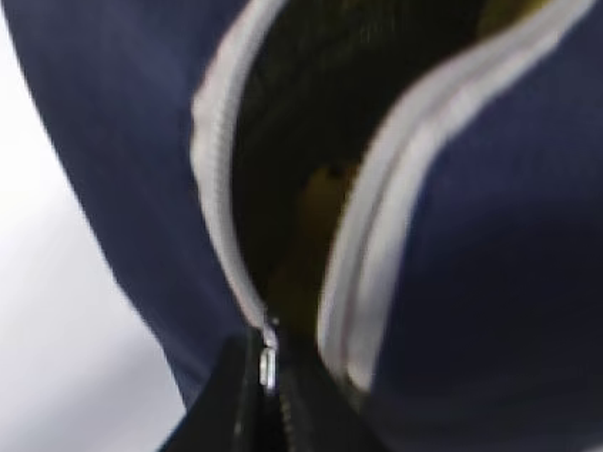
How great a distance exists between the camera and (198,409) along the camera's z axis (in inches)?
3.56

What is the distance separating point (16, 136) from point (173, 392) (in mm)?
235

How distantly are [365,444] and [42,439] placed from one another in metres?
0.246

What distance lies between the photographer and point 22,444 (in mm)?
291

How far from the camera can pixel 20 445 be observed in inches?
11.46

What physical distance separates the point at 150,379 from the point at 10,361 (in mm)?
75

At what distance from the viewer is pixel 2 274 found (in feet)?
1.177

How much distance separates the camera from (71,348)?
1.044 ft

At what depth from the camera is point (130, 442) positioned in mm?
280

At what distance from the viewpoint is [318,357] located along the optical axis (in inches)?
4.18

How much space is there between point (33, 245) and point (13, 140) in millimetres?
104

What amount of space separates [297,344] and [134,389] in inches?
8.08

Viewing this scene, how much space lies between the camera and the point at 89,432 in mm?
288

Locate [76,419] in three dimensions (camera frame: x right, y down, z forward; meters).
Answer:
(-0.095, 0.082, 0.293)

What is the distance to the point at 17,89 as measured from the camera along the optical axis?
0.481 metres

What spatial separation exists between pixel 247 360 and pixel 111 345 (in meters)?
0.226

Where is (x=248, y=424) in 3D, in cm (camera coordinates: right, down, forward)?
(-0.7, 2.5, 8.8)

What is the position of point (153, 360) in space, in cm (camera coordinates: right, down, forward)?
(-6.5, 5.9, 30.3)
